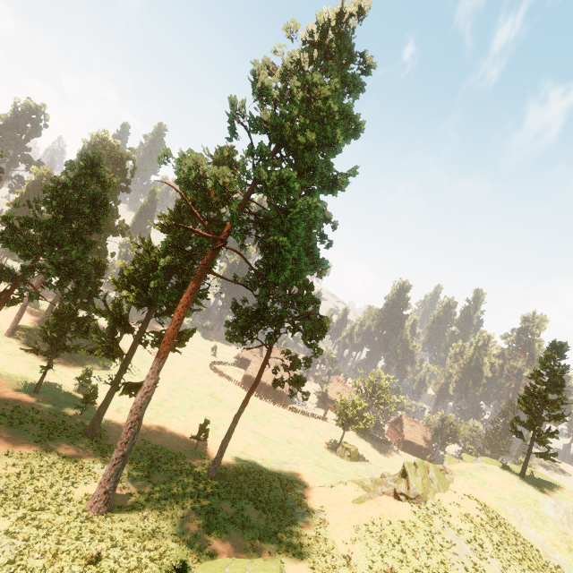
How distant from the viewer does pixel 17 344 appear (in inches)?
1667

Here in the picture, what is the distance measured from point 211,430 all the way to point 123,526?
23.4 metres

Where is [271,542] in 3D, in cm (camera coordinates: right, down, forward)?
(-111, 1927, 2159)

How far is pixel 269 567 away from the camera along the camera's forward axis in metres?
15.8

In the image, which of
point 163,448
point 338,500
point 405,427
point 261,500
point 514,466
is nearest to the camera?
point 261,500

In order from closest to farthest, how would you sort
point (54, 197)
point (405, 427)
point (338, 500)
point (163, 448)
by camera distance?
point (54, 197) → point (338, 500) → point (163, 448) → point (405, 427)

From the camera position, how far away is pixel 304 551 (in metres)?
20.9

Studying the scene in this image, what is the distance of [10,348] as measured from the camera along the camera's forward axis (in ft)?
132

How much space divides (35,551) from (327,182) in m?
27.7

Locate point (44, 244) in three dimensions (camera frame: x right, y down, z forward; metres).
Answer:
(-23.18, -3.98, 27.42)

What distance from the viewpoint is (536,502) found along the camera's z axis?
29.3m

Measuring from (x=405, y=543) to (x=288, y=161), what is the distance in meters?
32.1

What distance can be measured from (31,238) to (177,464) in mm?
24773

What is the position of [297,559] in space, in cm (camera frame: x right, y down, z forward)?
(79, 1915, 2012)

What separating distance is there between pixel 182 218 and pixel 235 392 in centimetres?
4130

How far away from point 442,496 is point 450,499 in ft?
2.15

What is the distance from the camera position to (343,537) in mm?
23562

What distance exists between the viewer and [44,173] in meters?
66.1

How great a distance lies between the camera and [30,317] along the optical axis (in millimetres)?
53438

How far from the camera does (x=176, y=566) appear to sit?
1226 centimetres

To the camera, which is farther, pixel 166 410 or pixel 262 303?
pixel 166 410

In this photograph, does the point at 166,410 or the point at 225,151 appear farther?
the point at 166,410

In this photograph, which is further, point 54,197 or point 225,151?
point 225,151
